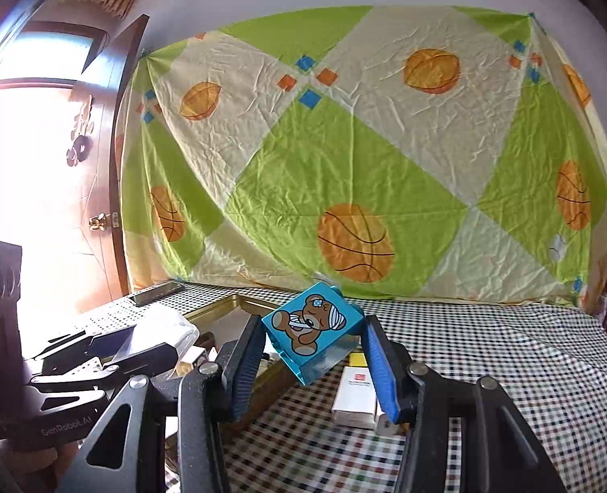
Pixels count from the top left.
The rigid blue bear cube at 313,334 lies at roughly 10 centimetres from the camera.
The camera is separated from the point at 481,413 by 4 centimetres.
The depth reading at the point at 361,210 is 46 centimetres.
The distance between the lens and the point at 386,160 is 43 centimetres.
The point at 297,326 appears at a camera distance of 11 centimetres.
